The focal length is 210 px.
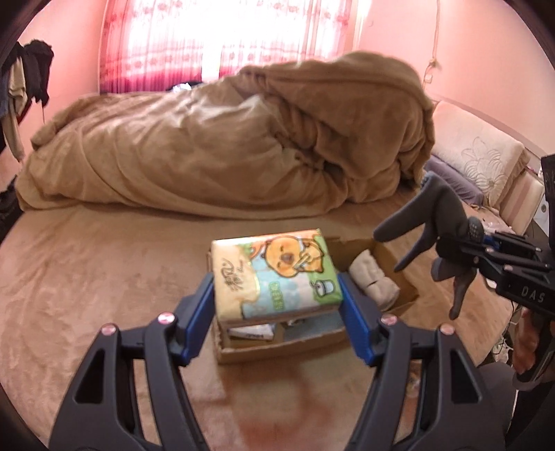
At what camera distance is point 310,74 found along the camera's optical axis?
11.90 inches

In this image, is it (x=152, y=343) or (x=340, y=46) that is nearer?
(x=152, y=343)

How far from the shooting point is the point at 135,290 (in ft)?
0.800

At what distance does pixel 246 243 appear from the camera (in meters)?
0.111

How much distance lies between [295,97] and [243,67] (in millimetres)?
233

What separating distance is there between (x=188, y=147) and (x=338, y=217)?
343mm

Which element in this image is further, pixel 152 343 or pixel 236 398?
pixel 236 398

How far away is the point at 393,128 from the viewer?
31.8 centimetres

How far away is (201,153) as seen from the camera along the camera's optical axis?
349mm

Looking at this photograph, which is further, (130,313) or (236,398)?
(130,313)

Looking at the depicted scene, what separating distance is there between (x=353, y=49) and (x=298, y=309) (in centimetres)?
331.3

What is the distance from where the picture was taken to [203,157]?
13.69 inches

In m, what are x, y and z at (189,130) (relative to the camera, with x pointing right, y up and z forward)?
(-0.163, 0.178, 0.351)

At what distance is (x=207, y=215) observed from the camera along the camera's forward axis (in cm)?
38.9

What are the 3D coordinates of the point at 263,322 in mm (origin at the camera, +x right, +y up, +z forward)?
(-6, -47, 95)

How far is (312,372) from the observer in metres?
0.202

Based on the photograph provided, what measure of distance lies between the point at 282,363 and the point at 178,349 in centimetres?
18.7

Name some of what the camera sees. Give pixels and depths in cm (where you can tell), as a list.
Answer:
- tan bed (86,277)
- heaped tan duvet (242,138): 34.1 cm
- open cardboard box (399,270)
- tissue pack (274,273): 10.2 cm
